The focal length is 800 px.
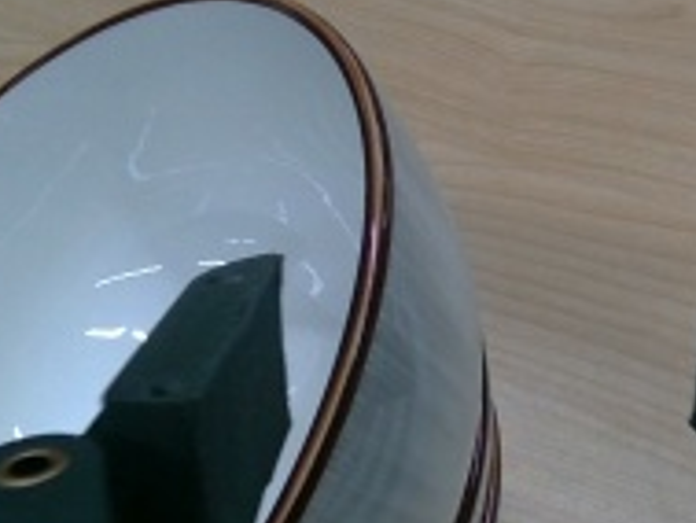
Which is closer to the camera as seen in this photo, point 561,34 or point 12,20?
point 561,34

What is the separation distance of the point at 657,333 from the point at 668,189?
5.3cm

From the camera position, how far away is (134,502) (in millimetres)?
71

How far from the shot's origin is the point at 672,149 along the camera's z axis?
25.3 cm

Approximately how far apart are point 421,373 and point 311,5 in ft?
0.907

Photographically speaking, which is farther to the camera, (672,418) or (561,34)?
(561,34)

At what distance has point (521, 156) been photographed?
265mm

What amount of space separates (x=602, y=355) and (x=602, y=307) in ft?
0.051

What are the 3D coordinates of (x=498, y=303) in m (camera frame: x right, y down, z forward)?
(0.045, 0.013, 0.233)

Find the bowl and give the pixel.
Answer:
[53,248]

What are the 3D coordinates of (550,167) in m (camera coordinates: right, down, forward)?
(0.067, -0.031, 0.259)

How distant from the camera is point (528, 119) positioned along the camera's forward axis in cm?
27.3

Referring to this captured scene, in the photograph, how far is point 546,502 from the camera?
19.7 centimetres

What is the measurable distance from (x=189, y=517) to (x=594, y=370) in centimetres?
16.6

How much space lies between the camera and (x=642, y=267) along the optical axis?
0.230 meters

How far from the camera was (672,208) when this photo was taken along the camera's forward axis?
24.0cm

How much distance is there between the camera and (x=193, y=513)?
7.0 centimetres

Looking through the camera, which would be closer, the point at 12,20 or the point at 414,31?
the point at 414,31
